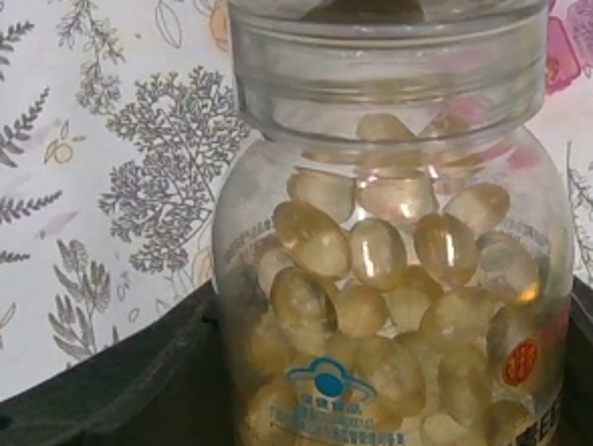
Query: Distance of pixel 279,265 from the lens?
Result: 0.094 meters.
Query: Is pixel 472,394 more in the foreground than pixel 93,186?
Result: Yes.
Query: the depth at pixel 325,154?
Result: 0.087 meters.
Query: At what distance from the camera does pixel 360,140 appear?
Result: 0.085 meters.
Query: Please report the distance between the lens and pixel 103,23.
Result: 0.338 meters.
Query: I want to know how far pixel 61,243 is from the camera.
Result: 0.333 meters.
